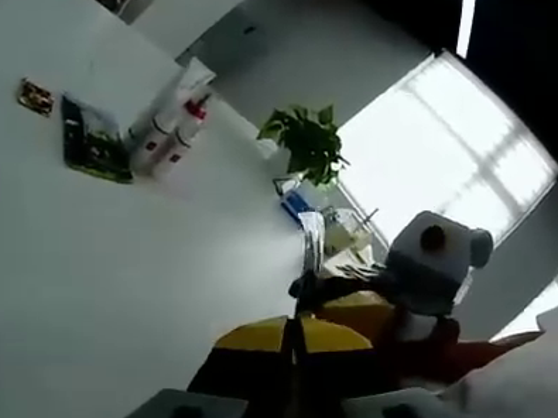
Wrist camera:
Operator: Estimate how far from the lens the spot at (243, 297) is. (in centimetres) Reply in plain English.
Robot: The estimated depth of the spot at (243, 297) from the camera is 43.8 cm.
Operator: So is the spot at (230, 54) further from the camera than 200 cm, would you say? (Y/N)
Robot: Y
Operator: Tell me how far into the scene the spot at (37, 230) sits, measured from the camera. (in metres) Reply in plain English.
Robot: The z-distance from the camera to the spot at (37, 230) is 0.203 m.
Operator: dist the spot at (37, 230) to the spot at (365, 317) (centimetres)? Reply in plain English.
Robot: The distance from the spot at (37, 230) to the spot at (365, 317) is 27.0 cm.
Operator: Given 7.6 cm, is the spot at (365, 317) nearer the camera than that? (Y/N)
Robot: N
